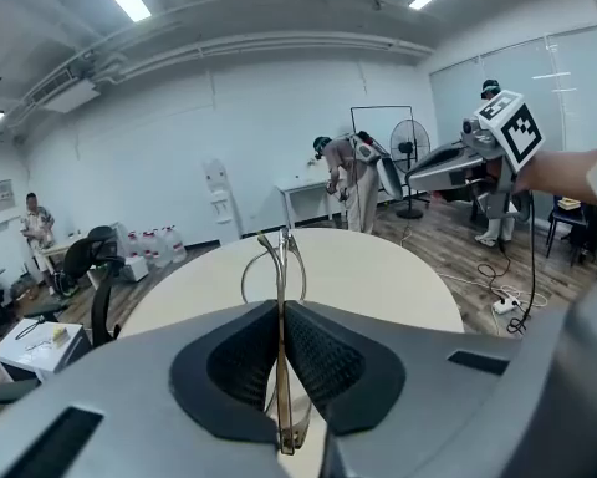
Q1. Point (217, 95) — depth?
A1. 2.01 metres

Q2. what is distance between point (284, 79) and point (159, 174)
A2. 2.35 metres

Q3. Figure out whether point (162, 206) or point (224, 95) is nearer the camera.
A3. Point (224, 95)

Q4. Point (124, 172) is how far from the camera?
A4. 2.01 metres

Q5. What's the distance to point (103, 189) from the camera position?
A5. 1.99 metres

Q6. Could you estimate how far point (284, 79) is from the camera?
A6. 2.15 metres

Q7. How far away does point (159, 174) sit from the point where this was shot?
A7. 2.18 metres

